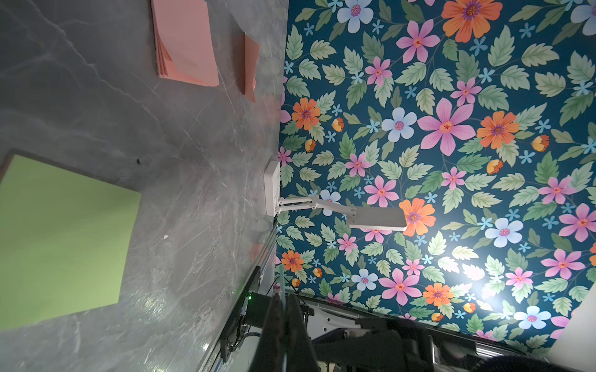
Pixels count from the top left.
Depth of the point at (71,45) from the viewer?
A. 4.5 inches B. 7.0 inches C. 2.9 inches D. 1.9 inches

A

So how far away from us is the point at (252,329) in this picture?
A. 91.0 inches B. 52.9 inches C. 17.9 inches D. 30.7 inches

C

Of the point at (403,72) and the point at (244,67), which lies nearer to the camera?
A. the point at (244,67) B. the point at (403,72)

A

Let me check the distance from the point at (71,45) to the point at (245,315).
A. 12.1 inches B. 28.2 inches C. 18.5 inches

C

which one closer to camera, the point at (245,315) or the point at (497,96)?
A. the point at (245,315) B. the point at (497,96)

A

